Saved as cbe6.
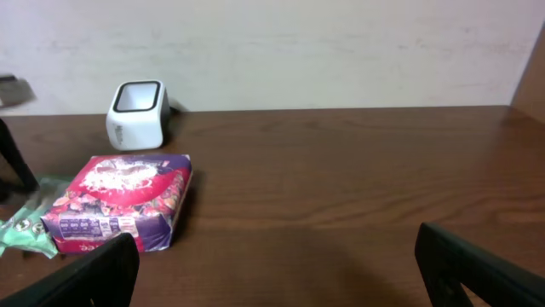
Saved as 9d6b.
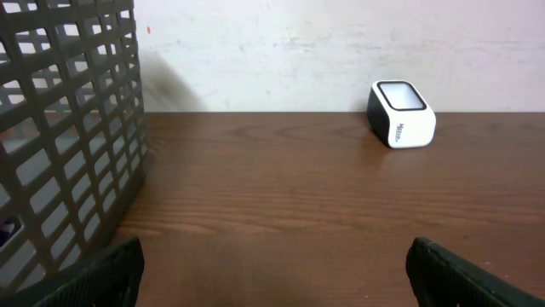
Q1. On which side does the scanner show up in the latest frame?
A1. Right.

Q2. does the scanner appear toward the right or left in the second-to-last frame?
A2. Left.

